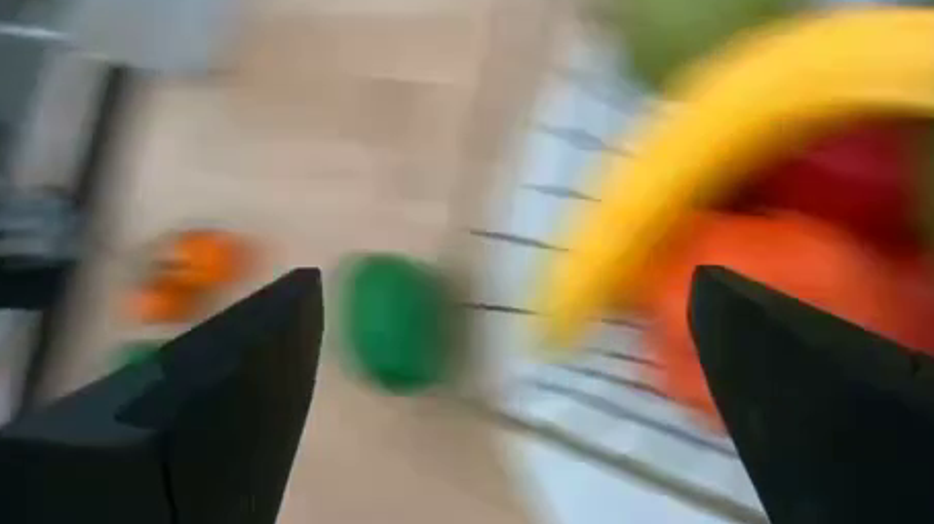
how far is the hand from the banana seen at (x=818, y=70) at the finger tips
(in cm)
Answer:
14.3 centimetres
